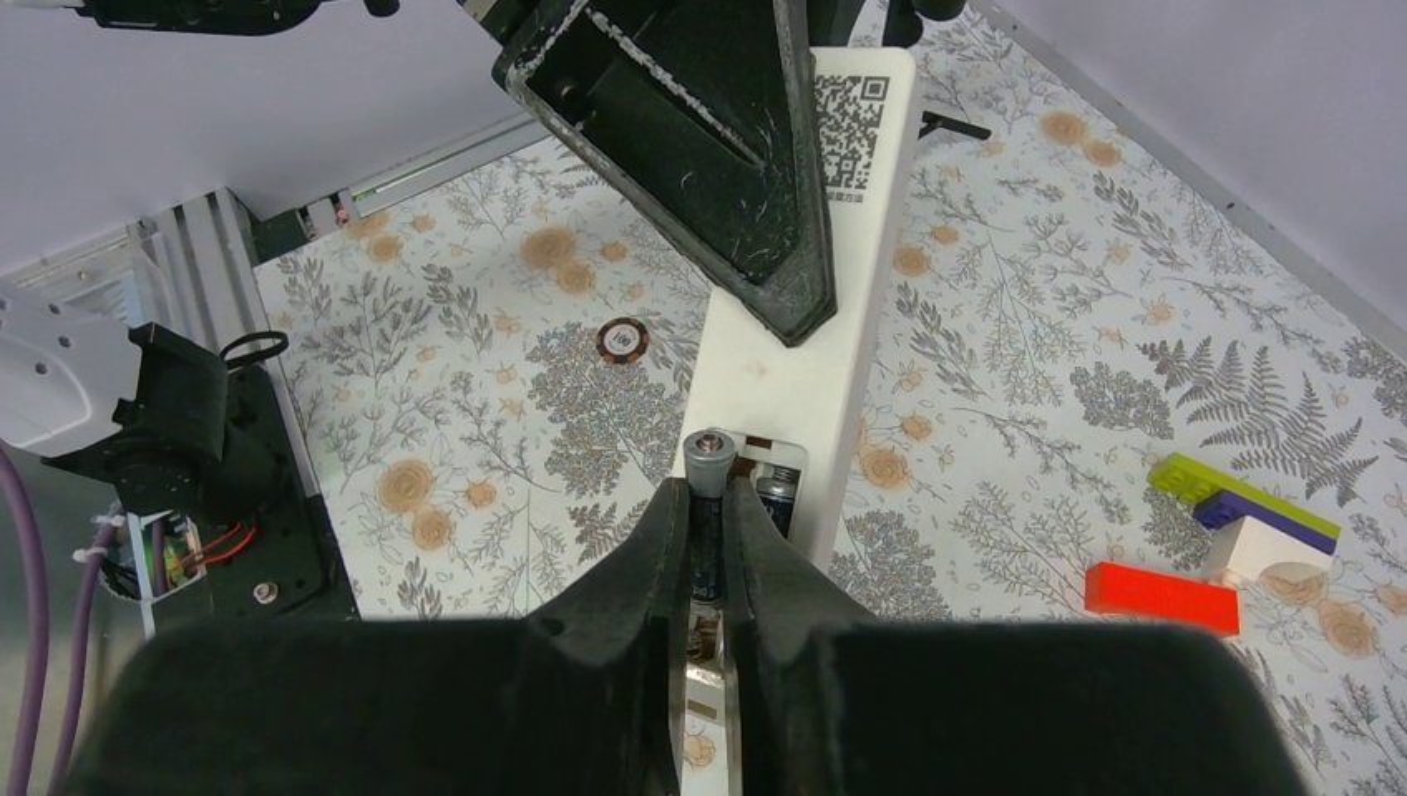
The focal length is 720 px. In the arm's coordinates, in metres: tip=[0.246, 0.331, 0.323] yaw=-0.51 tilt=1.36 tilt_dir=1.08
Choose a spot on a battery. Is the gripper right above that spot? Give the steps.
Battery: pixel (712, 456)
Going straight down, the gripper lands at: (706, 494)
Gap right in the image ≈ 0.001 m
Gap up in the image ≈ 0.002 m
Image right, in the arm's axes = (cos(yaw), sin(yaw)) = (cos(-0.51), sin(-0.51)) = (0.873, -0.488)
Image up, in the arm's axes = (-sin(yaw), cos(yaw)) = (0.488, 0.873)
Move = gap right × image right + gap up × image up = 0.001 × (0.873, -0.488) + 0.002 × (0.488, 0.873) = (0.002, 0.001) m
Goal = tip + move = (0.246, 0.331) + (0.002, 0.001) = (0.248, 0.332) m
Length of the move = √(0.002² + 0.001²) = 0.002 m
Lined up (within 0.02 m)? 0.002 < 0.02, so yes
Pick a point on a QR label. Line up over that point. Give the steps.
QR label: pixel (847, 133)
Going straight down, the gripper lands at: (706, 494)
Gap right in the image ≈ 0.032 m
Gap up in the image ≈ 0.068 m
Image right, in the arm's axes = (cos(yaw), sin(yaw)) = (cos(-0.51), sin(-0.51)) = (0.873, -0.488)
Image up, in the arm's axes = (-sin(yaw), cos(yaw)) = (0.488, 0.873)
Move = gap right × image right + gap up × image up = 0.032 × (0.873, -0.488) + 0.068 × (0.488, 0.873) = (0.061, 0.044) m
Goal = tip + move = (0.246, 0.331) + (0.061, 0.044) = (0.307, 0.375) m
Length of the move = √(0.061² + 0.044²) = 0.075 m
Lined up to begin with (within 0.02 m)? 0.075 ≥ 0.02, so no
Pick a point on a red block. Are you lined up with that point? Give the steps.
Red block: pixel (1162, 597)
Going straight down, the gripper lands at: (706, 494)
Gap right in the image ≈ 0.241 m
Gap up in the image ≈ 0.042 m, ignoring height (the point only appears below the landing spot because of the viewpoint)
Image right, in the arm's axes = (cos(yaw), sin(yaw)) = (cos(-0.51), sin(-0.51)) = (0.873, -0.488)
Image up, in the arm's axes = (-sin(yaw), cos(yaw)) = (0.488, 0.873)
Move = gap right × image right + gap up × image up = 0.241 × (0.873, -0.488) + 0.042 × (0.488, 0.873) = (0.231, -0.081) m
Goal = tip + move = (0.246, 0.331) + (0.231, -0.081) = (0.477, 0.250) m
Length of the move = √(0.231² + (-0.081)²) = 0.245 m
Lined up (within 0.02 m)? 0.245 ≥ 0.02, so no
